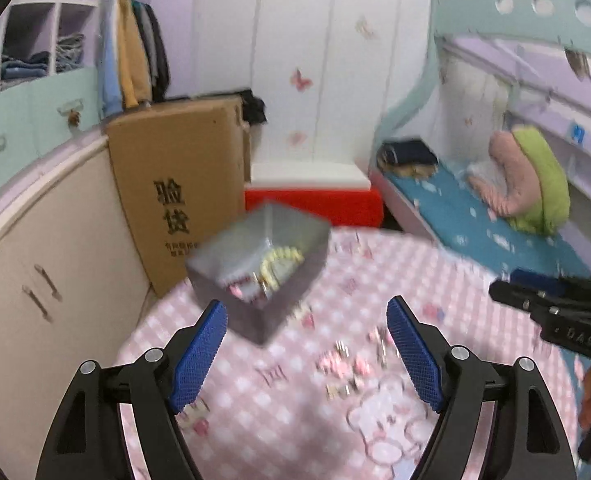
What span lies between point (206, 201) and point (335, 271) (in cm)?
63.6

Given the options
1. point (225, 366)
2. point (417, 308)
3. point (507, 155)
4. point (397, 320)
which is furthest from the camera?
point (507, 155)

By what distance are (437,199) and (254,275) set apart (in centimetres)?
117.5

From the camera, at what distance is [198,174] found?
29.61 inches

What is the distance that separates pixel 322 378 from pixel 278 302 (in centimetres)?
8.3

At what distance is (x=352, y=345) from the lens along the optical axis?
0.236 m

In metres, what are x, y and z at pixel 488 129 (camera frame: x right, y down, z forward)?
(1.484, -0.864, 1.398)

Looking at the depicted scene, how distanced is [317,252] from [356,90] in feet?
4.479

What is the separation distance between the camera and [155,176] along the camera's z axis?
0.734m

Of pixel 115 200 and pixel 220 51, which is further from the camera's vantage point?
pixel 220 51

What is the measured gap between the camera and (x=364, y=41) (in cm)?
106.9

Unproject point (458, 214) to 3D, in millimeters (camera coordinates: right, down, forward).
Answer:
(789, -125, 1048)

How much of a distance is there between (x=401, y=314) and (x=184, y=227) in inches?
35.51

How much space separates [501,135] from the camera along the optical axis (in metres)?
1.063

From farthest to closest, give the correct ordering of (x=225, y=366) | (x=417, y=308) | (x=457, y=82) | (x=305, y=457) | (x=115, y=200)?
(x=457, y=82) → (x=115, y=200) → (x=417, y=308) → (x=225, y=366) → (x=305, y=457)

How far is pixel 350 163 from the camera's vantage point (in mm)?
1539

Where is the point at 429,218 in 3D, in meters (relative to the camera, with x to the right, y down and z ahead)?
(0.586, -0.093, 0.997)

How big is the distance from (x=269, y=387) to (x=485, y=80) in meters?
2.116

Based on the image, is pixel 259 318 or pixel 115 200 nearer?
pixel 259 318

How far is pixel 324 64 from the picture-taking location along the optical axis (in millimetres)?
1153

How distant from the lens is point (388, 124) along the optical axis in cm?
137.6

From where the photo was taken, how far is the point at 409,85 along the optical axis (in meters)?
1.237

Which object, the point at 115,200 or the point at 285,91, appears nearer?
the point at 115,200
